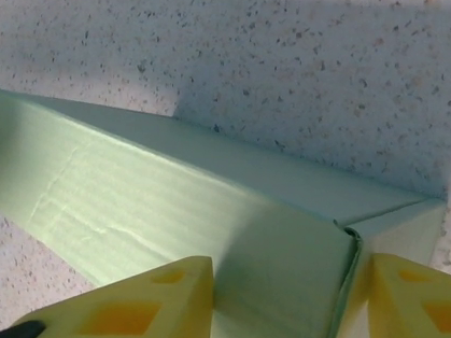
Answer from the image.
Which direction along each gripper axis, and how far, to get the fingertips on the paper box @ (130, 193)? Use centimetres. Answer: 4.3 to the left, then 0.3 up, then 2.6 forward
